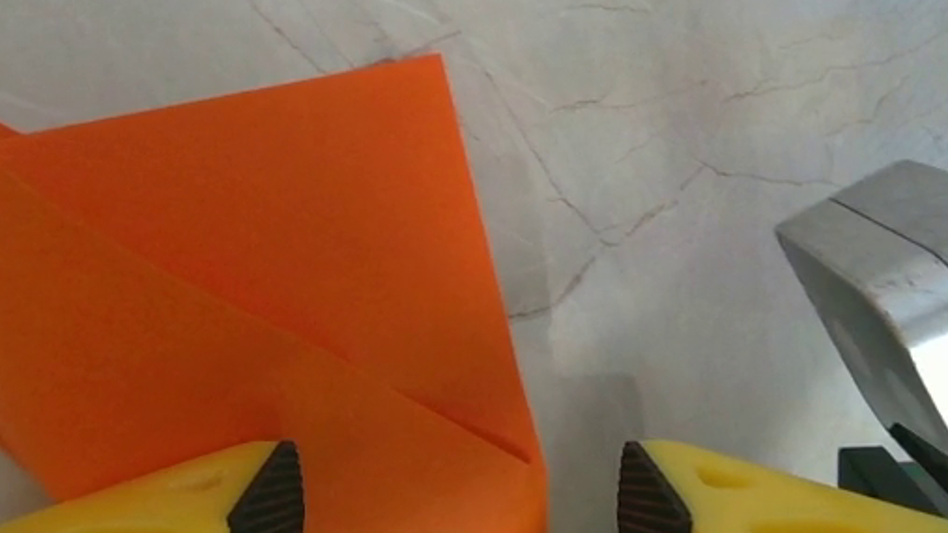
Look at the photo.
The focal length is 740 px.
Straight-line range from the fingertips to the orange paper sheet located at (137, 292): 0.045 m.
